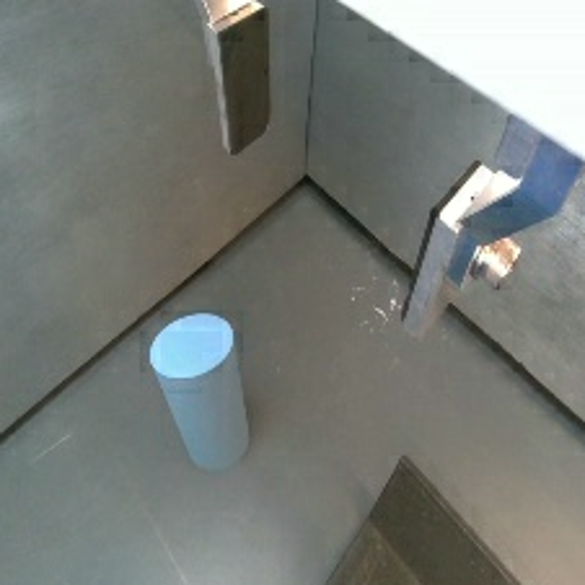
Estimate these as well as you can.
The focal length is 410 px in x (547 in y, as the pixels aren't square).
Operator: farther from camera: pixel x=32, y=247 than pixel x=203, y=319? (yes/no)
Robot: Yes
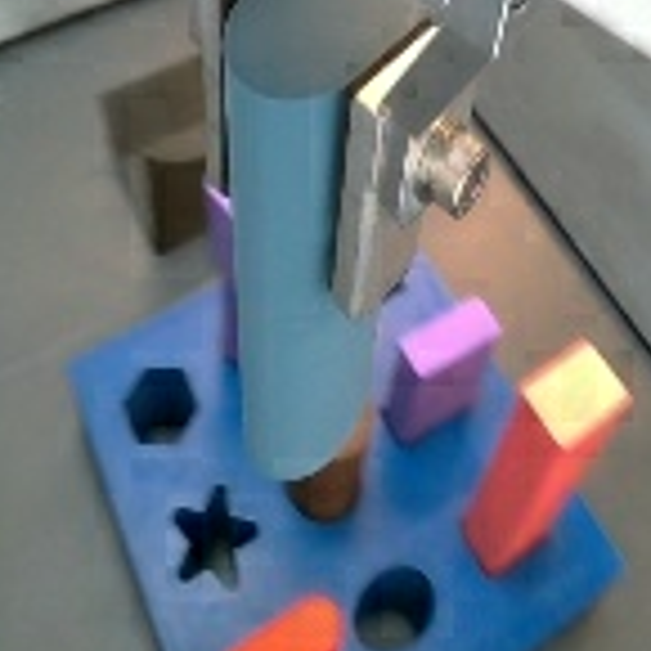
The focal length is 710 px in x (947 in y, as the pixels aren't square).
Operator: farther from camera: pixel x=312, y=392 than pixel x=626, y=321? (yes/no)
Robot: No
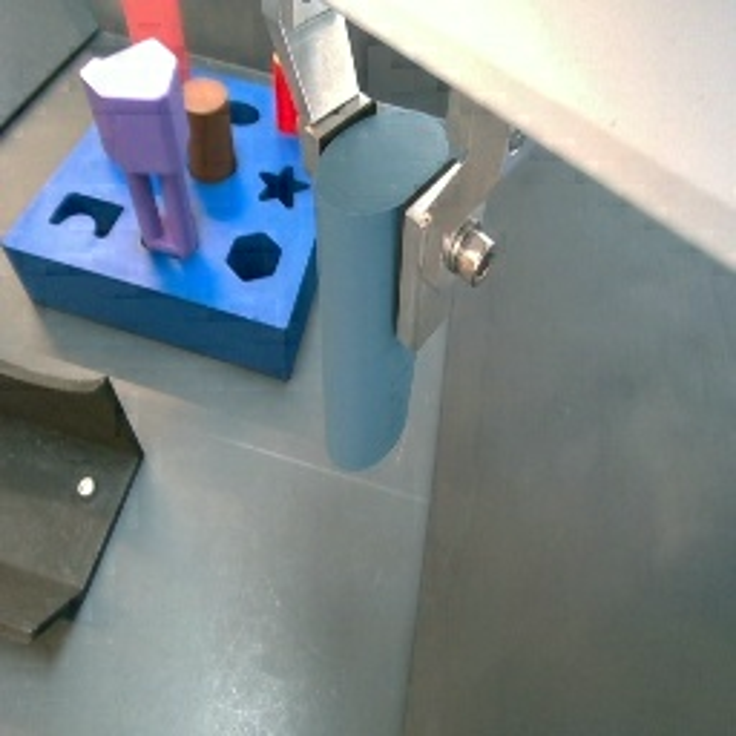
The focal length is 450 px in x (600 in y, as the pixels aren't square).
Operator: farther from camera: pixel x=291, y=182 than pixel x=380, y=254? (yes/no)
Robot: Yes
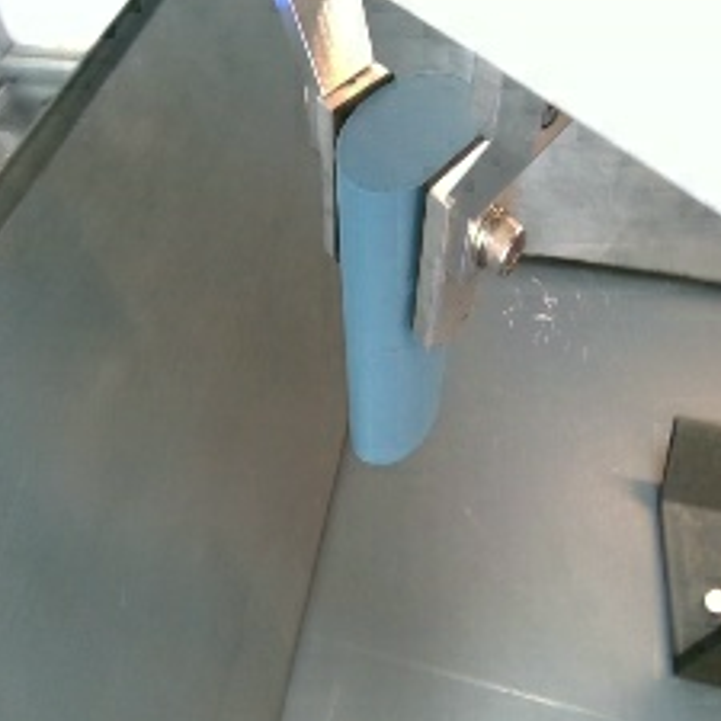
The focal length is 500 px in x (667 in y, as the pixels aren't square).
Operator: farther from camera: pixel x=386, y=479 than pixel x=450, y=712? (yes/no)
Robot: Yes
